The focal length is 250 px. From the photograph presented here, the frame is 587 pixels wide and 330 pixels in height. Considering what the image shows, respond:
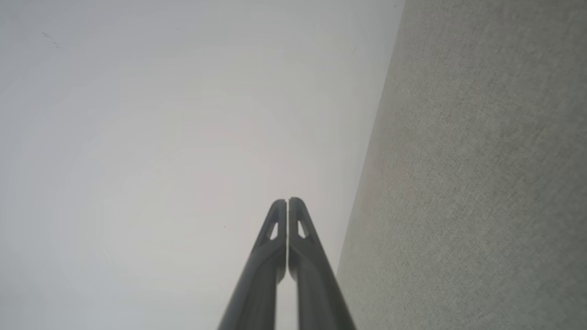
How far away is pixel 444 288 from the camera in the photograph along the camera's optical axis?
0.697 ft

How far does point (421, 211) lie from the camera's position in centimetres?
24.9

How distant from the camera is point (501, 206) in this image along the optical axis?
0.526 ft

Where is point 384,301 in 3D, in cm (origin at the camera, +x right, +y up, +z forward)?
(11.9, -17.8, 33.1)

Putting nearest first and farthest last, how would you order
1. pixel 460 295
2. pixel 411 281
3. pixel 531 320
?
1. pixel 531 320
2. pixel 460 295
3. pixel 411 281

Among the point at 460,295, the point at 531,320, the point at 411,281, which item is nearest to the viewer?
the point at 531,320

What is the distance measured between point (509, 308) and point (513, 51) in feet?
0.516

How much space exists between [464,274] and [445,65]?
6.70 inches

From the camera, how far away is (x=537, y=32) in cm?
13.4

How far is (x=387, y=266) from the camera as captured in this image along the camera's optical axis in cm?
32.6

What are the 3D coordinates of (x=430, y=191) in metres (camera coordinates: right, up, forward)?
(0.126, -0.024, 0.236)

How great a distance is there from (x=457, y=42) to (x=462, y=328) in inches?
8.79

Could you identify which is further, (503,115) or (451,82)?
(451,82)

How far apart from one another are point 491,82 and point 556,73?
0.043m

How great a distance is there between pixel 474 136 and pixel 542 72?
5.8cm

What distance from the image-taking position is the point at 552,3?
12.5cm

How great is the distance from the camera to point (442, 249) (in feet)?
0.713

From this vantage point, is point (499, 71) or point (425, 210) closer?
point (499, 71)

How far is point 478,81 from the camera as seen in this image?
0.592ft

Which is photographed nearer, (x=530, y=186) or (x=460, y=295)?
(x=530, y=186)

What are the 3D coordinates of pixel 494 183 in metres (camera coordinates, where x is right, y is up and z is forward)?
(0.131, -0.012, 0.166)

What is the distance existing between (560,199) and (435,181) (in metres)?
0.101

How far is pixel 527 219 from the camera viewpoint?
14.3cm
